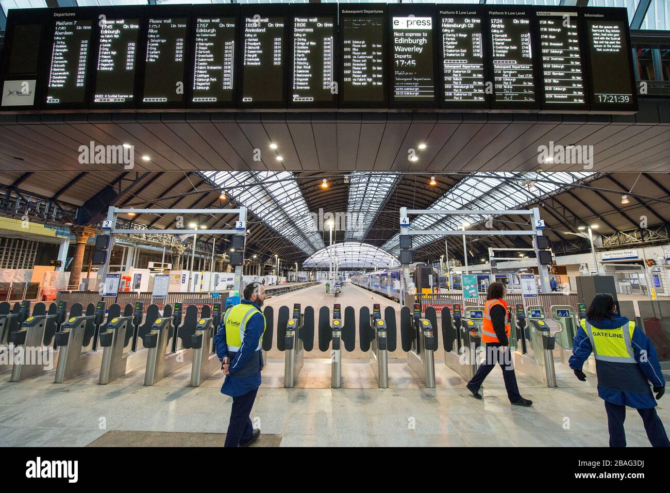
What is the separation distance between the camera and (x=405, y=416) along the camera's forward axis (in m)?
3.28

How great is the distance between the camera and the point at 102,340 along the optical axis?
177 inches

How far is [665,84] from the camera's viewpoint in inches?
164

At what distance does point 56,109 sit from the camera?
3973 mm

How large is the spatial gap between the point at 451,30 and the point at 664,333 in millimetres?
7319

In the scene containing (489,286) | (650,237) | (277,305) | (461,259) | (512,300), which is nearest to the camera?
(489,286)

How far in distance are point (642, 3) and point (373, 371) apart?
8.15m

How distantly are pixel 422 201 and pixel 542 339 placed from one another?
33.8m

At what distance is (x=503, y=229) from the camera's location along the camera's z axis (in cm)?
3741

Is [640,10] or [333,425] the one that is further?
[640,10]

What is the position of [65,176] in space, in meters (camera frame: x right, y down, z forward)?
(-15.11, -3.94, 14.82)

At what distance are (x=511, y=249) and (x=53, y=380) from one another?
53.3ft

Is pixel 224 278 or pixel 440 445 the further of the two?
pixel 224 278

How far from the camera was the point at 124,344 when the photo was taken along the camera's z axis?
18.1ft

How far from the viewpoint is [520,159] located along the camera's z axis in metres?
5.29

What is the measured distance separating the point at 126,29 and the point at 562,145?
294 inches

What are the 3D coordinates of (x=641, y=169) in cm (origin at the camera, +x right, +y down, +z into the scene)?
(657, -164, 567)

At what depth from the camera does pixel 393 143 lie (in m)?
4.65

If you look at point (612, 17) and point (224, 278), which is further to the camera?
point (224, 278)

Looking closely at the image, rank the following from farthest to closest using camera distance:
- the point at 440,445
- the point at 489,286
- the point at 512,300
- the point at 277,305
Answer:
the point at 277,305, the point at 512,300, the point at 489,286, the point at 440,445

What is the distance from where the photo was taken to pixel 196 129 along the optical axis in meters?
4.24

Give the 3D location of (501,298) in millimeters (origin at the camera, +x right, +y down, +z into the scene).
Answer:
(2431, 765, 3871)

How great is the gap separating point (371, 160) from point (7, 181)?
20044 mm
